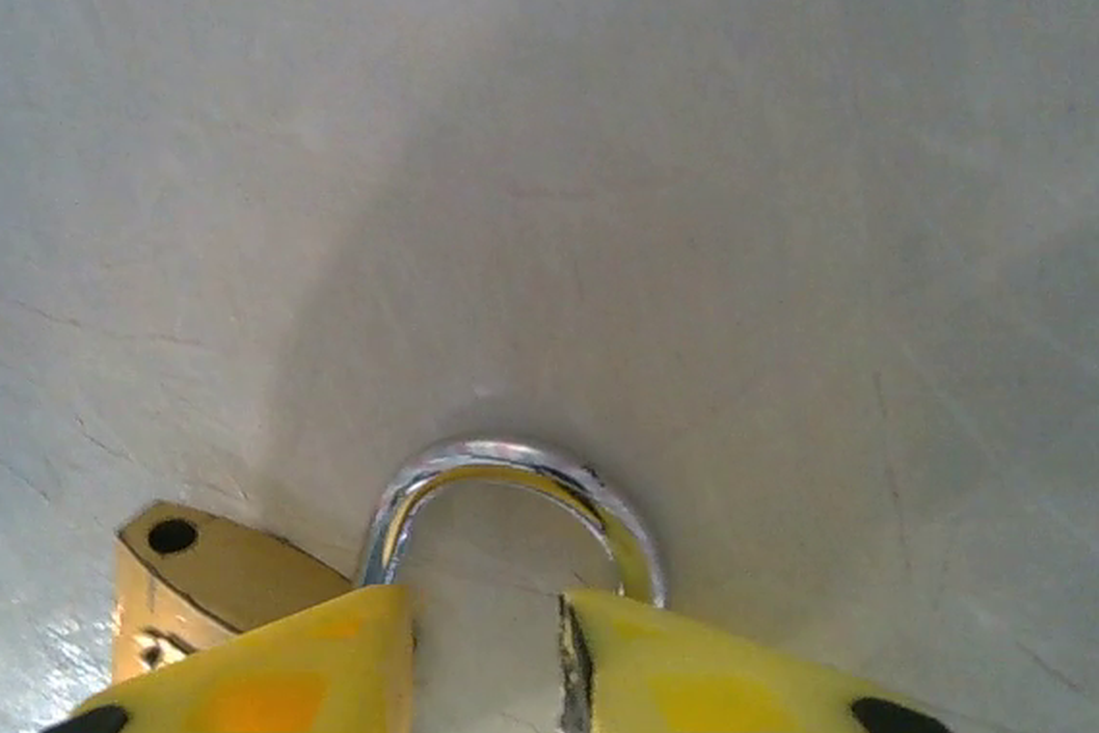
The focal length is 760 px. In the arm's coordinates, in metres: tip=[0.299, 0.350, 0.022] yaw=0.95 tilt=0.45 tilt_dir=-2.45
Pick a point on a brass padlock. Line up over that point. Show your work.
Brass padlock: pixel (203, 579)
Where the gripper would land: (516, 578)
Error right in the picture ≈ -0.043 m
Error up in the picture ≈ -0.004 m
Picture right, in the arm's axes = (cos(yaw), sin(yaw)) = (cos(0.95), sin(0.95)) = (0.582, 0.813)
Picture up, in the arm's axes = (-sin(yaw), cos(yaw)) = (-0.813, 0.582)
Move = error right × picture right + error up × picture up = -0.043 × (0.582, 0.813) + (-0.004) × (-0.813, 0.582) = (-0.022, -0.037) m
Goal = tip + move = (0.299, 0.350) + (-0.022, -0.037) = (0.277, 0.313) m
Length of the move = √((-0.022)² + (-0.037)²) = 0.043 m
Lined up before the move (within 0.02 m)? 0.043 ≥ 0.02, so no
